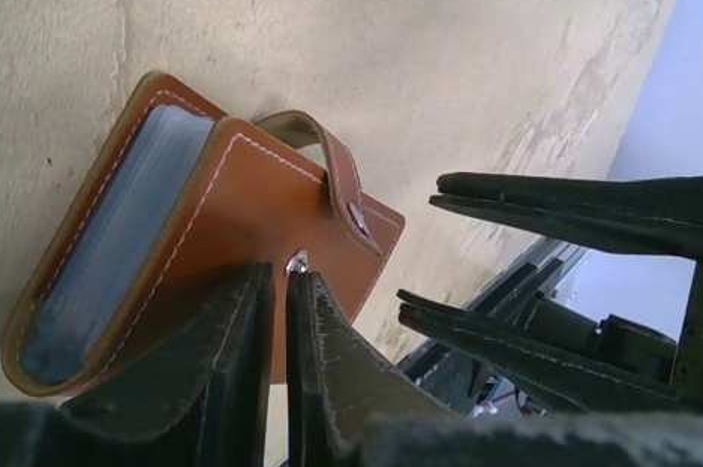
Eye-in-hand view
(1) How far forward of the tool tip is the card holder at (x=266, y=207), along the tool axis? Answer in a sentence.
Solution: The fingertips would draw level with the card holder at (x=266, y=207) after a forward move of 1.3 cm.
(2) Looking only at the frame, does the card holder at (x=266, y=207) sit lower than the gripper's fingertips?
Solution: No.
